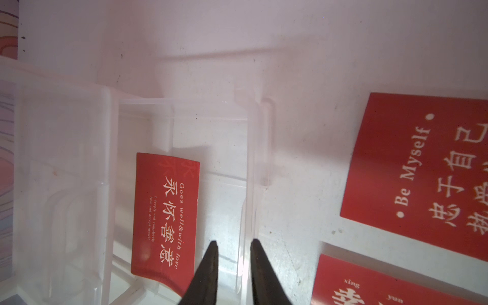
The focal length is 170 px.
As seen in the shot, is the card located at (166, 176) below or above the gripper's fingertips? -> above
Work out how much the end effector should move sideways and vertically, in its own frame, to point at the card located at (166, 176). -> left: 0.079 metres and down: 0.020 metres
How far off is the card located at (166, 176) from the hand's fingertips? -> 0.127 metres
